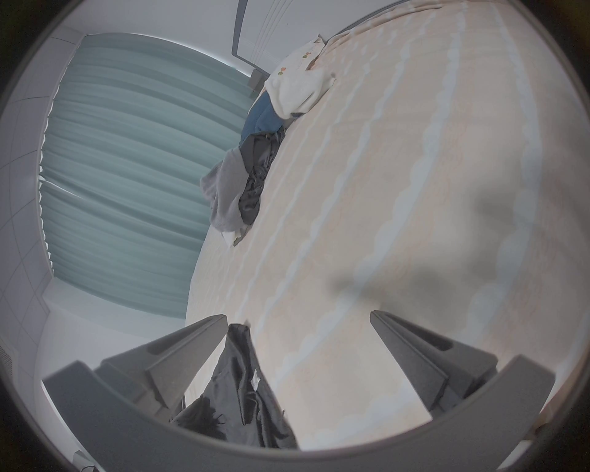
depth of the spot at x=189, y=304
Around 42.9 inches

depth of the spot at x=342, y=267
Around 5.1 inches

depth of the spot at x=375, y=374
Around 3.0 inches

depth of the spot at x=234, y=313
Around 11.3 inches

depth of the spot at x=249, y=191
Around 14.1 inches

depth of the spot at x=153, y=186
Around 46.0 inches

